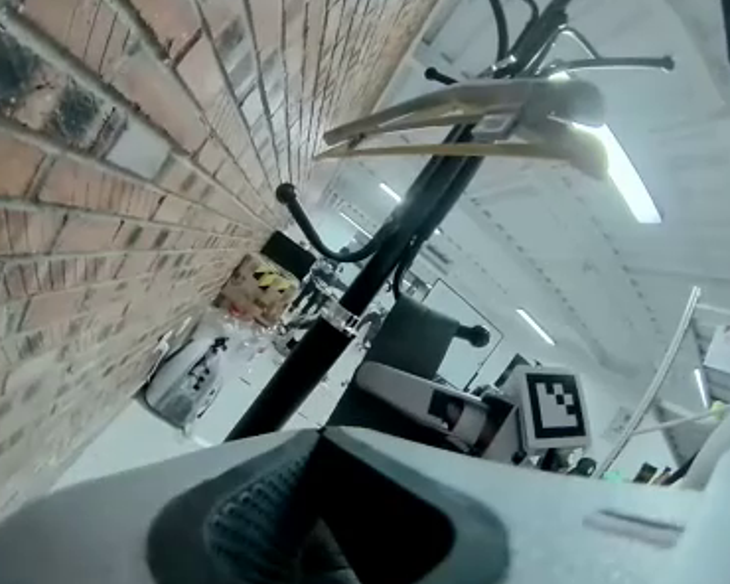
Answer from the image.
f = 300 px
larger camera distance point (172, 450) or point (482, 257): point (482, 257)
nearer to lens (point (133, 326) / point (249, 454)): point (249, 454)
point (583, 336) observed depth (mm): 4340
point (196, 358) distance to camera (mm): 1171
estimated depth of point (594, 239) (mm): 2718
